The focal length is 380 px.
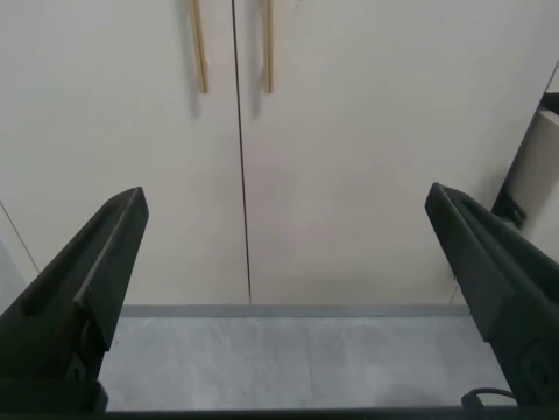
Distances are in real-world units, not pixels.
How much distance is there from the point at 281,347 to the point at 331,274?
0.706 ft

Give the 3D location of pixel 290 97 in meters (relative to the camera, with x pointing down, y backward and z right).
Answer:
(-0.148, -0.503, 0.012)

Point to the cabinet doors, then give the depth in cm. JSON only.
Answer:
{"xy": [233, 139], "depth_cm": 53.7}

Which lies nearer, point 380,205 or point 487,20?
point 487,20

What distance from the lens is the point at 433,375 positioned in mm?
761

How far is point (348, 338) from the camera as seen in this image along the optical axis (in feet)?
2.691

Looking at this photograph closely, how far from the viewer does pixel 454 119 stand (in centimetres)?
53.2

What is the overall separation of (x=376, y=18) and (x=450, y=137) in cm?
20.1

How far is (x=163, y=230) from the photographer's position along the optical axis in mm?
632

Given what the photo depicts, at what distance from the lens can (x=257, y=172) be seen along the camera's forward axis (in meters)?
0.571

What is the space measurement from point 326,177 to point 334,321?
0.410 m

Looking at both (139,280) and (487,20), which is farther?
(139,280)

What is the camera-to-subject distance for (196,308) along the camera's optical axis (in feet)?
2.748

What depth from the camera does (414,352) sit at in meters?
0.797

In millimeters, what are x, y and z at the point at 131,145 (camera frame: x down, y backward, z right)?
(-93, -535, -216)

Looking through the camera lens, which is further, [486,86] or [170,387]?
[170,387]

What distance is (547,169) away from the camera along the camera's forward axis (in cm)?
52.7

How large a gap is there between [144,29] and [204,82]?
9.2 cm
